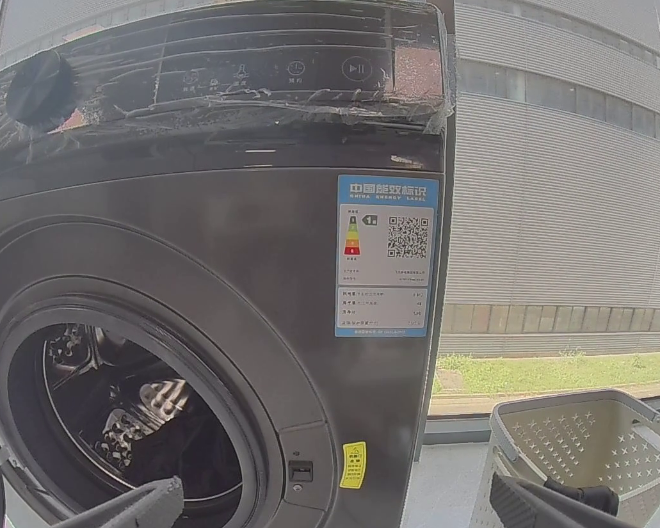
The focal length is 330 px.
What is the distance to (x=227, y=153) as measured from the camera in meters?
0.210

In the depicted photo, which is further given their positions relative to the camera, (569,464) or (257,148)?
(569,464)

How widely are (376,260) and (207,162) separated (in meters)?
0.130

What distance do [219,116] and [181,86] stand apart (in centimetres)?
3.6

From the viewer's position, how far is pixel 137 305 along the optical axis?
241mm

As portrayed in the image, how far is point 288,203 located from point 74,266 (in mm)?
187

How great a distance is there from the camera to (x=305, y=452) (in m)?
0.258

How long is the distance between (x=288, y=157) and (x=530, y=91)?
923 mm

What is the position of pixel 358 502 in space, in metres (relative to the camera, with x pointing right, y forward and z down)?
(0.027, 0.261, 0.221)

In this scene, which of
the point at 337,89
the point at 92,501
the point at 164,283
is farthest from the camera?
the point at 92,501

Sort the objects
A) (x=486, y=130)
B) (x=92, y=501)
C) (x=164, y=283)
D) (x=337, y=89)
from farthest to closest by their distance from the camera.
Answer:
(x=486, y=130) > (x=92, y=501) > (x=164, y=283) > (x=337, y=89)

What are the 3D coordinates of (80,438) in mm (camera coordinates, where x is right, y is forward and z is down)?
(-360, 361, 237)

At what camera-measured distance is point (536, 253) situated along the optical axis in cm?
87.1

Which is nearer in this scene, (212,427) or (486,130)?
(212,427)

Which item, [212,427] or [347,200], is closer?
[347,200]

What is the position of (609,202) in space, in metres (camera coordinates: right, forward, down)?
(0.854, 0.842, -0.218)

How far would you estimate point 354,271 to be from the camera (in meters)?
0.225

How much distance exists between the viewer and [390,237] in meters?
0.221

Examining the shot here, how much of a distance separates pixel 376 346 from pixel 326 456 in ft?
0.369

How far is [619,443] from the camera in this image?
0.527 m

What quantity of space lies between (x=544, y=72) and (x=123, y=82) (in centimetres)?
103.8

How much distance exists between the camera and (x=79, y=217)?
0.220 m

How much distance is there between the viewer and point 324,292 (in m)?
0.227
